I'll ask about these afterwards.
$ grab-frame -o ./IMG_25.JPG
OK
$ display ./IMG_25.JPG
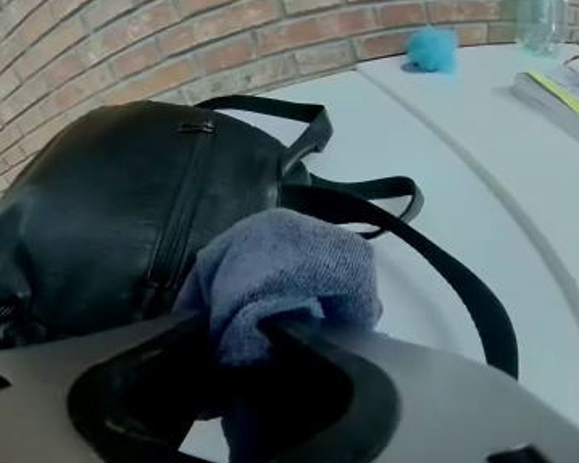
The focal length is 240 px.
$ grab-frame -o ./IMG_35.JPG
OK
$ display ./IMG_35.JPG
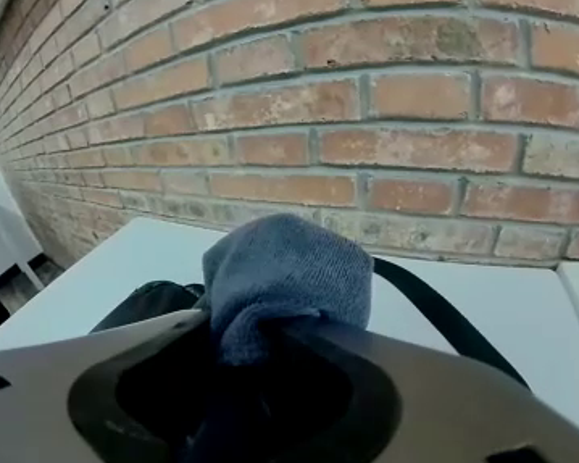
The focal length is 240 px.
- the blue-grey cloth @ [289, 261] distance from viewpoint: 10 cm
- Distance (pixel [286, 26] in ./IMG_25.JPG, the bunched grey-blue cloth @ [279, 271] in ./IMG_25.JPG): 48 cm
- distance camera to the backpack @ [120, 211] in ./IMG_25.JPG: 15 cm
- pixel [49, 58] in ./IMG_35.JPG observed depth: 31 cm
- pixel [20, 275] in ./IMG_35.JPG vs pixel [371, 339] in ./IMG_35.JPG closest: Pixel [371, 339] in ./IMG_35.JPG
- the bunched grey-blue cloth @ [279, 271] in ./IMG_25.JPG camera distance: 9 cm
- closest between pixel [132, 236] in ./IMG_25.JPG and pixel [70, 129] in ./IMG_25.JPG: Pixel [132, 236] in ./IMG_25.JPG
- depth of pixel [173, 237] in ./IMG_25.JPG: 15 cm
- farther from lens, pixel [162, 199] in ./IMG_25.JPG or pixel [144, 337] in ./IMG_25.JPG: Pixel [162, 199] in ./IMG_25.JPG
